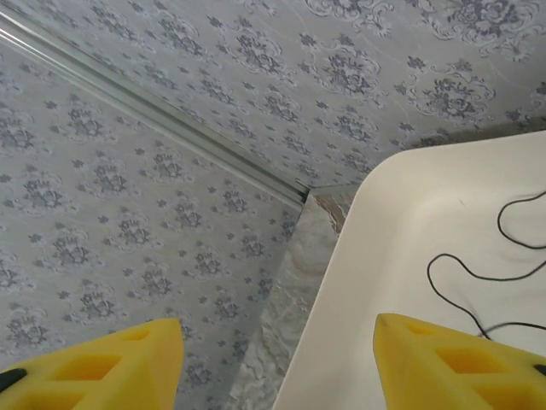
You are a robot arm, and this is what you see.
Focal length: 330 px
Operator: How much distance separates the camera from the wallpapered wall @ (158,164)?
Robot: Roughly 52.7 cm
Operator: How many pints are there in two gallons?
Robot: 16 pints
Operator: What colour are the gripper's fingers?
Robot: The gripper's fingers are yellow.
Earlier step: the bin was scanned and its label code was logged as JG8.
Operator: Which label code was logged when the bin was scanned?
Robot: The code was JG8.
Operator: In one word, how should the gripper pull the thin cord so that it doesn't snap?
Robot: Gently
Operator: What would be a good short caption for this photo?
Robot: A gripper hovers by a pale tray holding a thin dark cord, with floral wallpaper behind.
